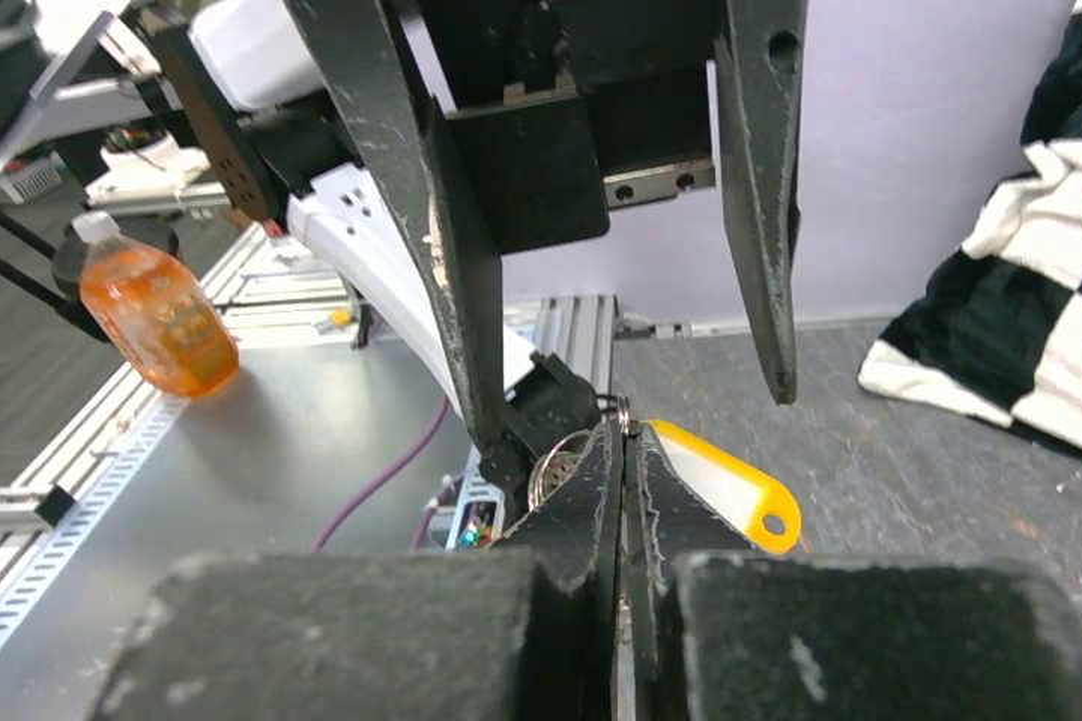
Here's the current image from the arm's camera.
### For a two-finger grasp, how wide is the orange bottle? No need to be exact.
~10cm

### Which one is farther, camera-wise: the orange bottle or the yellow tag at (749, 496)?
the orange bottle

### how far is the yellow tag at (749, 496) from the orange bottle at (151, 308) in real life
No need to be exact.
~70cm

